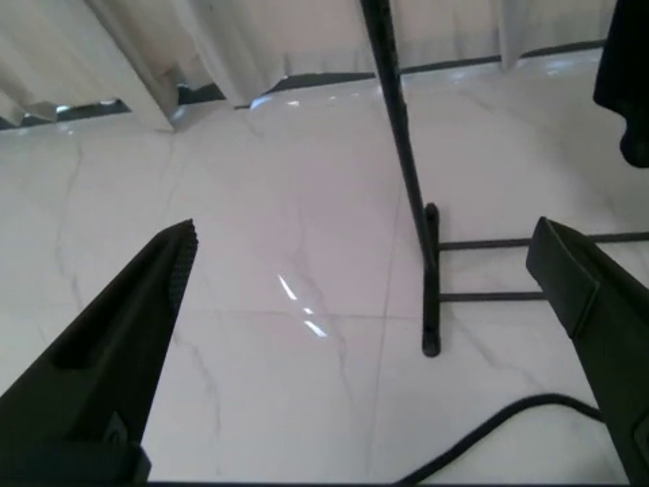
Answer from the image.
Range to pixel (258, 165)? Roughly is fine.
Depth: 1.50m.
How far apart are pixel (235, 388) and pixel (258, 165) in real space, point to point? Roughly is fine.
Estimated: 0.75m.
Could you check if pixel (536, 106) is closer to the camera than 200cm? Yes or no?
yes
